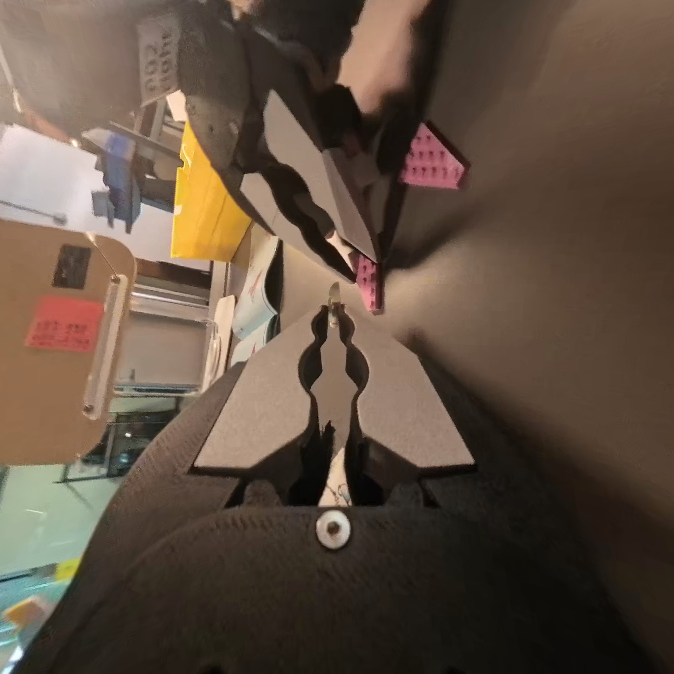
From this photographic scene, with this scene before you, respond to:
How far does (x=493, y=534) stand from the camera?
0.175ft

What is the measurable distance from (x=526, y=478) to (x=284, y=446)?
5.5 centimetres

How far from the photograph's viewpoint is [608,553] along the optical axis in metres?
0.076

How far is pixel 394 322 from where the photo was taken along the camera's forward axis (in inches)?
6.22

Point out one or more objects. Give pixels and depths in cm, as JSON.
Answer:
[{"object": "red sticker", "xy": [62, 321], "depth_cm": 41.6}, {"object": "small pale green tile", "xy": [334, 297], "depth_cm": 15.0}]

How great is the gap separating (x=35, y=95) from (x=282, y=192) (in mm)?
112

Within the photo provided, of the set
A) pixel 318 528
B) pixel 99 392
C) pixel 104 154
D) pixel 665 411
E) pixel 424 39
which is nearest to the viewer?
pixel 318 528

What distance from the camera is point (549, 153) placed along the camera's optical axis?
105 millimetres

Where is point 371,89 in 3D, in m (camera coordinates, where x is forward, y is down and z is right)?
(0.217, -0.190, 0.026)

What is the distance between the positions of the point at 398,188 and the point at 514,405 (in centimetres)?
13.8

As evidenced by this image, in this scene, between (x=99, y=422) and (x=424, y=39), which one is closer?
(x=424, y=39)

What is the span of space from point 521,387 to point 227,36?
8.24 inches

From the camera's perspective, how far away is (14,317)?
40.0cm

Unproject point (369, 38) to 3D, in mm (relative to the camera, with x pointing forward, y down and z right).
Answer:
(230, -243, 27)

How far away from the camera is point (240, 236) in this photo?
0.496 m

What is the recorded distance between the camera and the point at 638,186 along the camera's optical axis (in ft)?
0.273

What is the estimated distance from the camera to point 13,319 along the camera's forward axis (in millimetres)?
399

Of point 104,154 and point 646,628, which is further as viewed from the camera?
point 104,154
